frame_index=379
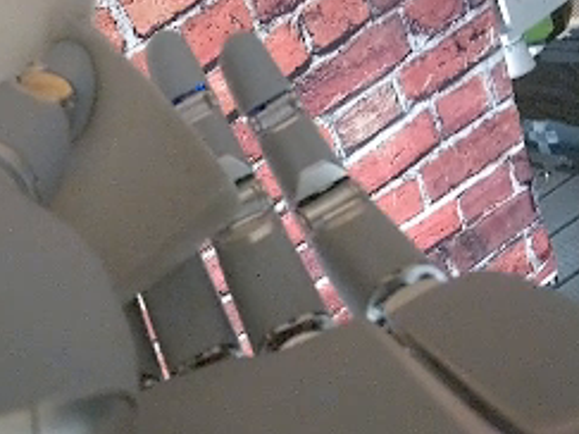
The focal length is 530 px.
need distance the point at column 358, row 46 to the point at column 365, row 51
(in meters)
0.013
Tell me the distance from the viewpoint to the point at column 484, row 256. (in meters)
0.970
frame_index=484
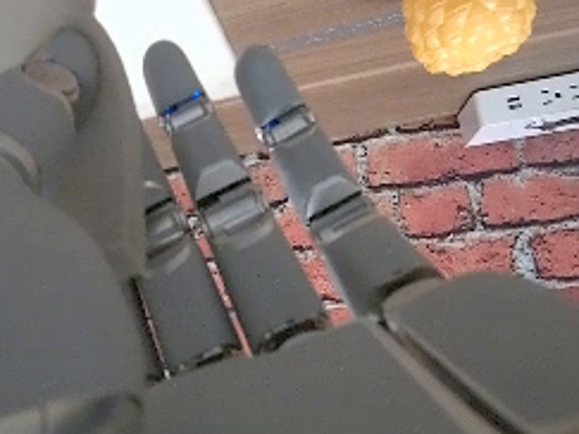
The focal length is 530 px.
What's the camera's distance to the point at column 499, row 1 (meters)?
0.422
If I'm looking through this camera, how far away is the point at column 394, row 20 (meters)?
0.563
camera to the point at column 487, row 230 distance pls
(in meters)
0.798
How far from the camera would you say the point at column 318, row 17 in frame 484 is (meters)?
0.528
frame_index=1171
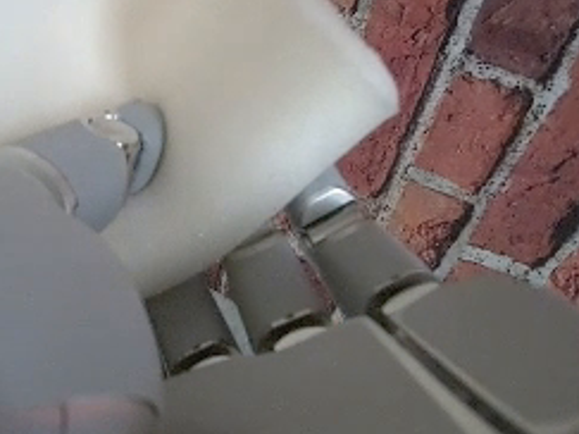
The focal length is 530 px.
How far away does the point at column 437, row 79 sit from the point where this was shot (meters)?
0.462
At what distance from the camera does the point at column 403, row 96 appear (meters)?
0.477
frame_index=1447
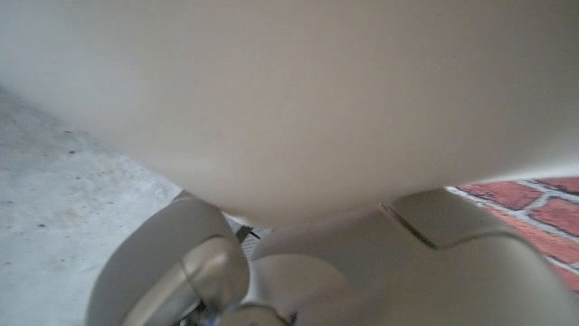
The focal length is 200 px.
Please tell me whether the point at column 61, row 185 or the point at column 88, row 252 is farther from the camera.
point at column 88, row 252
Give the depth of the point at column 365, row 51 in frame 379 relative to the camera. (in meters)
0.783
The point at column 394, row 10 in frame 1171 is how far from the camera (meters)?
0.440
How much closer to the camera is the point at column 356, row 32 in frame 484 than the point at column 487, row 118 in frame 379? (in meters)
0.338
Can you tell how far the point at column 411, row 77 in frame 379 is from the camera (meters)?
0.826
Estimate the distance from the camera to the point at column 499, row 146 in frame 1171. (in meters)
0.477
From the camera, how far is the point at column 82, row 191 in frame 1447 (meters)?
0.583
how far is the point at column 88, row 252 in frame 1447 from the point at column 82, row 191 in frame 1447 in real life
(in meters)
0.205
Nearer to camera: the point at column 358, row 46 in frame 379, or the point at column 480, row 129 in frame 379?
point at column 358, row 46 in frame 379
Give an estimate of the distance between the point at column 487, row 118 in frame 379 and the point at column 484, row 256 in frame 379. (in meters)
0.205
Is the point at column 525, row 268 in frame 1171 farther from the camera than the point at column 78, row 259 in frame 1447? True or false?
False
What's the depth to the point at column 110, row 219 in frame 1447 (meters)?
0.667
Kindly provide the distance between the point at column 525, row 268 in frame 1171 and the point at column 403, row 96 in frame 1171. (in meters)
0.179
